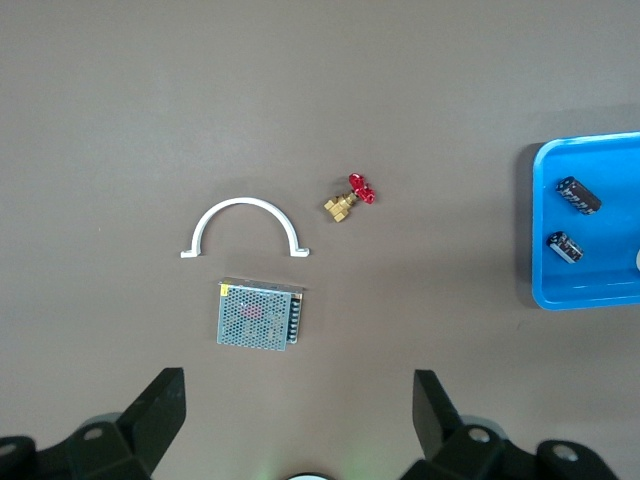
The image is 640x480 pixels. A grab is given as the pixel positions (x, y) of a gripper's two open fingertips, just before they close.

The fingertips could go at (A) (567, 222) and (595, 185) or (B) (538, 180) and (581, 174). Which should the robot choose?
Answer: A

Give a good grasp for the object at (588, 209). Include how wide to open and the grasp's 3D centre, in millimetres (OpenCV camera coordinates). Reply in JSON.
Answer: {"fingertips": [[544, 200], [600, 191]], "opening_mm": 86, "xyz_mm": [383, -74, 591]}

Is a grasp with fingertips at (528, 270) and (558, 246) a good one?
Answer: No

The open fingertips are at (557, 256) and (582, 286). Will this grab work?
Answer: No

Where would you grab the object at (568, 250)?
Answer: [[548, 257], [571, 235]]

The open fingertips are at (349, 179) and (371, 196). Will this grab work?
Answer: No

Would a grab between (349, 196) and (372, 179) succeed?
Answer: Yes

